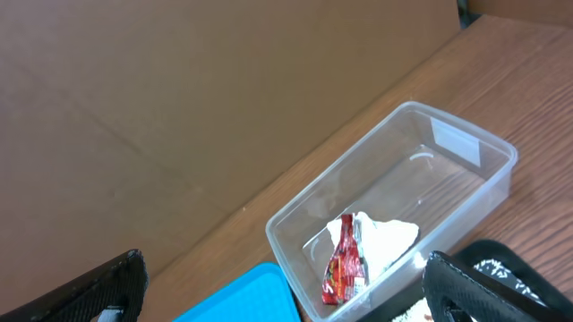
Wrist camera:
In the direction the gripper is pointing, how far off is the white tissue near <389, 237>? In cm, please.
27.4 cm

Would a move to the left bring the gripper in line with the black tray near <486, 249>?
No

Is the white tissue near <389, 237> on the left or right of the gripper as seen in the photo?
Right

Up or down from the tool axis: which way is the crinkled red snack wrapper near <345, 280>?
Down

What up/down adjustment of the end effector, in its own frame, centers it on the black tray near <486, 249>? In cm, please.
Down: 18.0 cm

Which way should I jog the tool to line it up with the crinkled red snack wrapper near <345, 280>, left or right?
Right

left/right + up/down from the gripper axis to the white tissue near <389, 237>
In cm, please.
Right: 15.5 cm / down: 21.3 cm

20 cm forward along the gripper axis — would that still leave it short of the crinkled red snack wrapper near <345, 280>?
Yes

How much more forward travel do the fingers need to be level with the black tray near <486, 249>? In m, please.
0.210 m

